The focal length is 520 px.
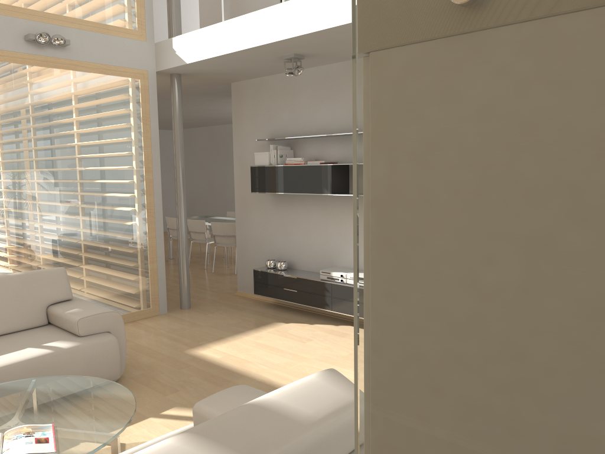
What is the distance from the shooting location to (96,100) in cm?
526

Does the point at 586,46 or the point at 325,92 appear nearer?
the point at 586,46

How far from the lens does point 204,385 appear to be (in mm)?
3980

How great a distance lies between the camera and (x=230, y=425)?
63.6 inches

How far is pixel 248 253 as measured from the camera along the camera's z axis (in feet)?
21.8

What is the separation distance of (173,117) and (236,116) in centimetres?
91

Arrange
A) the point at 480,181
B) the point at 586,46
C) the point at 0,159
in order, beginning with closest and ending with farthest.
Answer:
the point at 586,46 < the point at 480,181 < the point at 0,159

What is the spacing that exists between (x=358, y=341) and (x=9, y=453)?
8.15 feet

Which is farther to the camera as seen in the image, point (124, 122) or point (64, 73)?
point (124, 122)

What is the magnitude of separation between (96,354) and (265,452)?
2.61 metres

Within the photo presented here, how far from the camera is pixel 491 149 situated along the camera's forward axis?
1.05ft

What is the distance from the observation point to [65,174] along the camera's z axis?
5077 mm

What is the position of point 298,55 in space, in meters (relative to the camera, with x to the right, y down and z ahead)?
(-0.04, -1.63, 4.98)

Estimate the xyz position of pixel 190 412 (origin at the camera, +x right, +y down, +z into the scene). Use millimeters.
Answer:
(-753, 1250, 3526)

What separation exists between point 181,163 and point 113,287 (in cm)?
156

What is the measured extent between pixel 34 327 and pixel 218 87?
13.0ft

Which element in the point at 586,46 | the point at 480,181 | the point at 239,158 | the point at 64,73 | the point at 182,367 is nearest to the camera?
the point at 586,46

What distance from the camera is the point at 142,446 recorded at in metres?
2.31

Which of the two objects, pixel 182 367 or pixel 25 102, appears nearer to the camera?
pixel 182 367

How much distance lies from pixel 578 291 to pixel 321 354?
175 inches

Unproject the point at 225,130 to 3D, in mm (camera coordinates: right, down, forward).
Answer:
(-1852, -2320, 12585)

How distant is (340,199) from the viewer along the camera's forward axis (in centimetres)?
556

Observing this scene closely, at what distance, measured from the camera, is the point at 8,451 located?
232 centimetres
